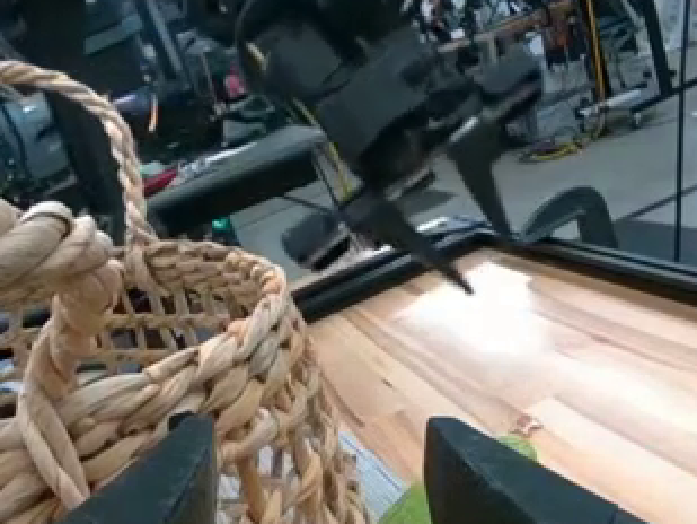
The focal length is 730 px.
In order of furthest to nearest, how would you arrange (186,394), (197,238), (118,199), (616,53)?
(616,53)
(197,238)
(118,199)
(186,394)

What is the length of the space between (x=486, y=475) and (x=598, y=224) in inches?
27.75

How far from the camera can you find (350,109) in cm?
42.7

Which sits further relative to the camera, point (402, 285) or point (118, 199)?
point (402, 285)

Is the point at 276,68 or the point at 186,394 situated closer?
the point at 186,394

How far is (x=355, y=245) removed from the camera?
1.536 ft

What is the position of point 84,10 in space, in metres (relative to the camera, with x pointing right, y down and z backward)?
(-0.231, -0.220, -0.631)

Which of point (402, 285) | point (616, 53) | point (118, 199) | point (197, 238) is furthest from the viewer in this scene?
point (616, 53)

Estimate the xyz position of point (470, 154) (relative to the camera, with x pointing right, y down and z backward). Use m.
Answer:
(0.069, -0.061, -0.442)

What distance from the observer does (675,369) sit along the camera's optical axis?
466 mm

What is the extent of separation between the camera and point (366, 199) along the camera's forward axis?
1.469 feet

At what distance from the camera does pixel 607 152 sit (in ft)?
14.728

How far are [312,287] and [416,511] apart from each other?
0.499 metres

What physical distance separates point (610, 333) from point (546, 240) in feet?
0.679

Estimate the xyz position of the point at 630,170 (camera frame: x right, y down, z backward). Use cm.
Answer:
(143.8, -46.1, -399.5)

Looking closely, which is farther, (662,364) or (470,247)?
(470,247)

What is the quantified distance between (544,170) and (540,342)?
4.202 meters

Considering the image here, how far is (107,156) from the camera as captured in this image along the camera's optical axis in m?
0.657

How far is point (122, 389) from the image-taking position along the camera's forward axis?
15.8 cm

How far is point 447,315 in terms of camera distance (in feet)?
2.174

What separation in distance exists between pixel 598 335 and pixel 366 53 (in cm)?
25.9

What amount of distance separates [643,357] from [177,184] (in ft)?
2.717

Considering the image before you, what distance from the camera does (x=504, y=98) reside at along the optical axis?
0.437 m
